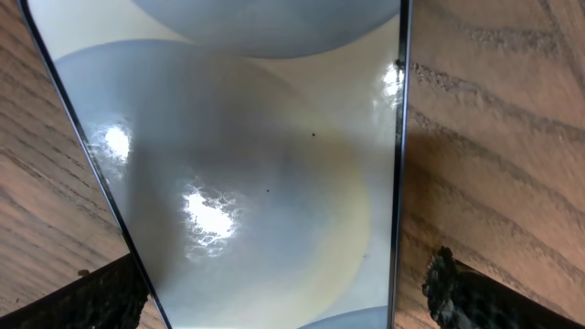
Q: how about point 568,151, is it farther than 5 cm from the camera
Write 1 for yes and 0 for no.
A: 1
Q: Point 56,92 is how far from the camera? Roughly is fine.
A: 7 cm
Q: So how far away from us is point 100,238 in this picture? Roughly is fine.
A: 9 cm
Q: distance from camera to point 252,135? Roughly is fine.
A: 8 cm
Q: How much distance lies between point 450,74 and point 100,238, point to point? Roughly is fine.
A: 11 cm
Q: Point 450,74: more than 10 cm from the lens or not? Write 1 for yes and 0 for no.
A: 0
